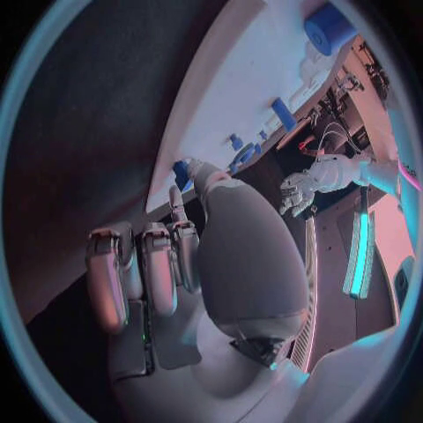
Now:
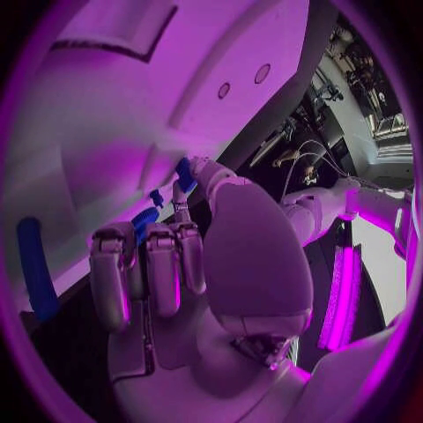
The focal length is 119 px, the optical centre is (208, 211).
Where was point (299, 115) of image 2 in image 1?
[323, 103]
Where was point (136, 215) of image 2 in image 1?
[248, 144]
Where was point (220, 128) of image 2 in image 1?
[294, 107]
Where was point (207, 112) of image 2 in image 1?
[297, 99]
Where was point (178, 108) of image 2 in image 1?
[294, 96]
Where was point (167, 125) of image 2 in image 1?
[289, 100]
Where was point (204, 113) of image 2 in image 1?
[297, 99]
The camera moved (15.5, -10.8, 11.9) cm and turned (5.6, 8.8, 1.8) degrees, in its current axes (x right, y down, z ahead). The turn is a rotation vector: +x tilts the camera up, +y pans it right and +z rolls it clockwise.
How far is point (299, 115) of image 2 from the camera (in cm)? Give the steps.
Match in image 1: (323, 103)
Lens distortion: too large to triangulate
Depth by eye: about 39.8 cm
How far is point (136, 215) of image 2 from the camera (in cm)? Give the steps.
Match in image 1: (248, 144)
Lens distortion: too large to triangulate
Depth by eye: about 15.5 cm
